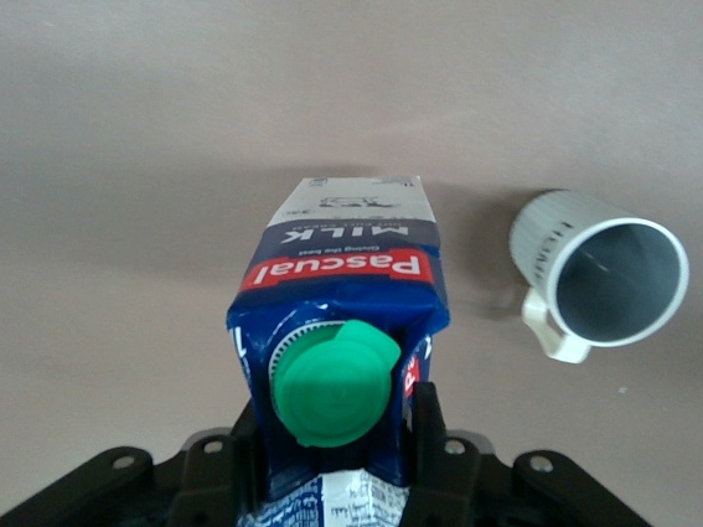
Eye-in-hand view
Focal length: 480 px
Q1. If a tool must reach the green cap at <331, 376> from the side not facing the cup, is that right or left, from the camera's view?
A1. Left.

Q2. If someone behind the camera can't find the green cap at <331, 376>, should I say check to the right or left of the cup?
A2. Left.

